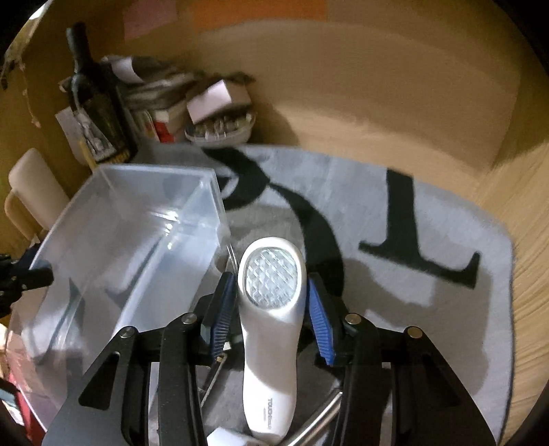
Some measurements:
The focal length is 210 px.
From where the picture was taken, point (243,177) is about 25.6 centimetres away.
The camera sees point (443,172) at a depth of 25.6 centimetres.
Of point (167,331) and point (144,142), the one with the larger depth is point (144,142).
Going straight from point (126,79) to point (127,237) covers 22.7 centimetres.
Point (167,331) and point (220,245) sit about 13.2 centimetres from each other.
